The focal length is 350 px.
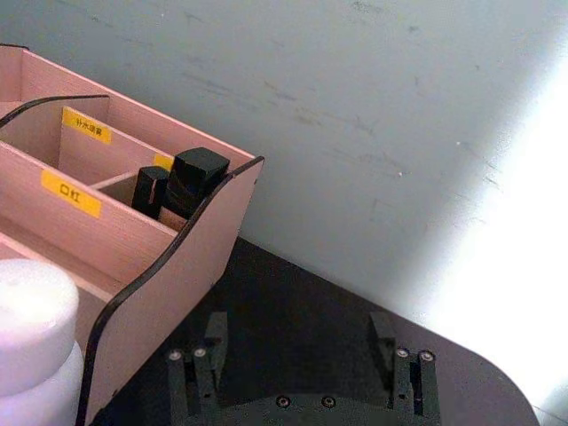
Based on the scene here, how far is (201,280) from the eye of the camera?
0.303 meters

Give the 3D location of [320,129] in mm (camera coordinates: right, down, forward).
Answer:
(43, -93, 387)

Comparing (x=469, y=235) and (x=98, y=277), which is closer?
(x=98, y=277)

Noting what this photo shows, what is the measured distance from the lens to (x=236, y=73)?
391mm

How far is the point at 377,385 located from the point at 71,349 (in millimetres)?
280

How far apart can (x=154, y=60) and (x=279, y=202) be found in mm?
225

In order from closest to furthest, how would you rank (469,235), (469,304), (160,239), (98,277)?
(160,239) → (98,277) → (469,235) → (469,304)

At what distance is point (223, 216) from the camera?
27.6 centimetres

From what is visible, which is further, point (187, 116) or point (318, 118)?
point (187, 116)

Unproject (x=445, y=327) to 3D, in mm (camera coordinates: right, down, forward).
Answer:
(201, 140, 427)

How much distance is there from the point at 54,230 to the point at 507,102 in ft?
1.332

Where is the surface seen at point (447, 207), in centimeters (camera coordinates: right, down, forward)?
(18.1, -0.7, 37.9)

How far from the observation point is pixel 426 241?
39.8 centimetres

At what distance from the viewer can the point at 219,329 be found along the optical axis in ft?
0.493

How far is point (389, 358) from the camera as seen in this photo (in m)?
0.139

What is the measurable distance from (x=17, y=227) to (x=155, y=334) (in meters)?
0.134

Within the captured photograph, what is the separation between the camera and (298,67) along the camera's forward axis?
370 millimetres

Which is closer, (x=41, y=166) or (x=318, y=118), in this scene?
(x=41, y=166)

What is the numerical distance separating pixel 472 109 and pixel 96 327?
1.185ft

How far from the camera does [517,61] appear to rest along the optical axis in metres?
0.315

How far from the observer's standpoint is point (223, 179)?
0.252 metres

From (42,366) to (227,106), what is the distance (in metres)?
0.349

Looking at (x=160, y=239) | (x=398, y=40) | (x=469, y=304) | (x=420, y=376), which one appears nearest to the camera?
(x=420, y=376)
